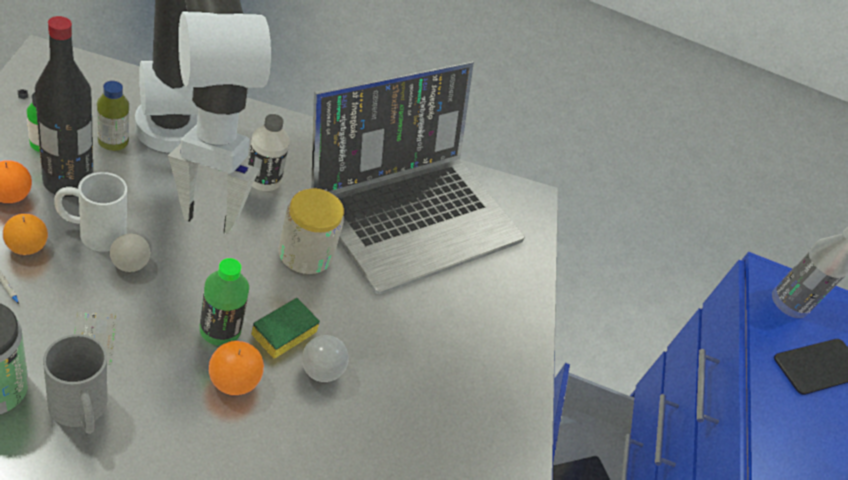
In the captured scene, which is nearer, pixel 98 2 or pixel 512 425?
pixel 512 425

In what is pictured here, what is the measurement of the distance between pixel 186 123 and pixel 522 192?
2.065 feet

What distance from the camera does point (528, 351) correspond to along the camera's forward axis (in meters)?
1.381

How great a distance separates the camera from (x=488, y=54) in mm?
3127

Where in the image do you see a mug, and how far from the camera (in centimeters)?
(98,216), 123.4 centimeters

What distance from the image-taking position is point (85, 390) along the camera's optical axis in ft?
3.416

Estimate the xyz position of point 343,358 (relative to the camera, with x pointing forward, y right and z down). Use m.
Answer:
(1.211, -0.114, 0.168)

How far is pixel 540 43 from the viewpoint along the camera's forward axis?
327.0 cm

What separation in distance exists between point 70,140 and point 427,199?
0.600 m

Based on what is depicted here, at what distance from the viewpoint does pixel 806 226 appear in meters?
2.940

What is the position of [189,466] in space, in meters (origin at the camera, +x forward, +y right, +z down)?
(1.105, -0.303, 0.293)

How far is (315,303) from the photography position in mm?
1332

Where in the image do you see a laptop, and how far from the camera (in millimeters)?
(405, 176), 1562 millimeters

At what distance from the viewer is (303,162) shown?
153.3 centimetres

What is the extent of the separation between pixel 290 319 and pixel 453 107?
1.719 ft

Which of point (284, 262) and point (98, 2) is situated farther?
point (98, 2)

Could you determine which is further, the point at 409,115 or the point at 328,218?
the point at 409,115

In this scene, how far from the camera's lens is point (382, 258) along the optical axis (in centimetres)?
141.4

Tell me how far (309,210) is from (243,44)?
13.79 inches
